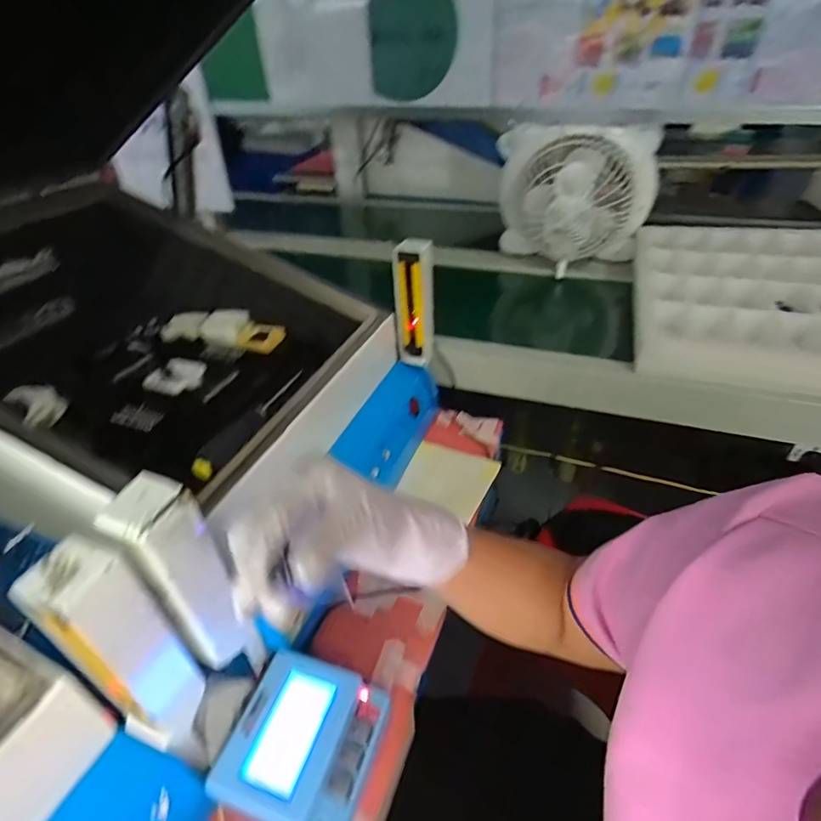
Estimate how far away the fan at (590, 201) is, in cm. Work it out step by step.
Edge pixels: (498, 196), (657, 196)
True span ~ 27.3 cm
Span in pixels = 657 - 498 = 159 px
Focal length ~ 490 px
Depth = focal length * true span / span in pixels = 490 * 27.3 / 159 = 84.1 cm
